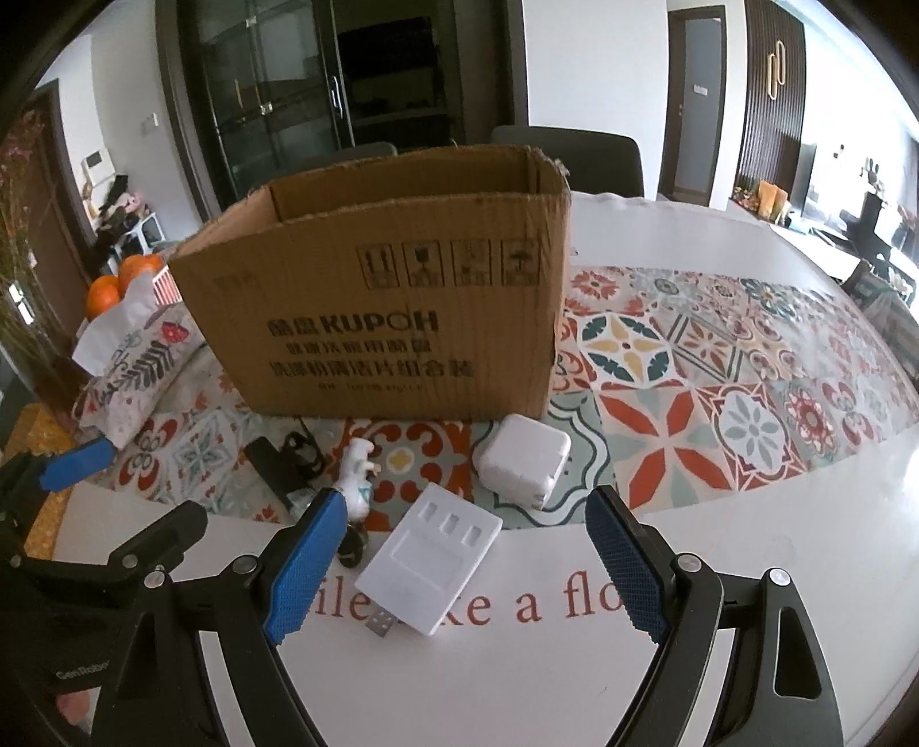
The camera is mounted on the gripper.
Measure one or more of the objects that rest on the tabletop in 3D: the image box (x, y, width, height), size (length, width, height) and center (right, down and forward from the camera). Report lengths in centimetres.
- white cube charger: [477, 414, 94, 96]; [4.4, 4.2, 2.9]; [3.8, 5.4, 19.7] cm

